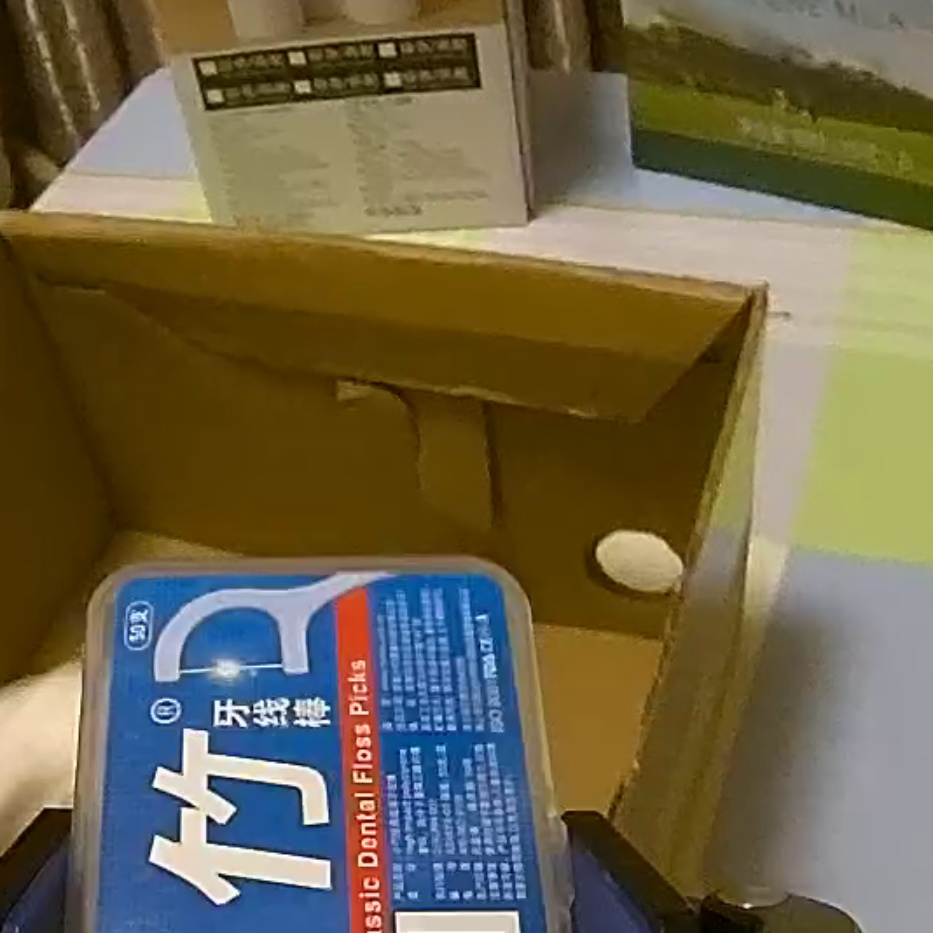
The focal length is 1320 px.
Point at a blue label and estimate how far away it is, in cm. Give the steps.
Location: (318, 883)
Endpoints: (95, 877), (544, 877)
Size in pixels = 544 − 95 = 449 px
Physical size ≈ 4.3 cm
Distance from the camera = focal length × physical size / size in pixels = 1320 × 4.3 / 449 = 12.6 cm
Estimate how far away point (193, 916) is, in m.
0.12
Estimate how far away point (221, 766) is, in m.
0.13
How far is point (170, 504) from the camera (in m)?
0.42
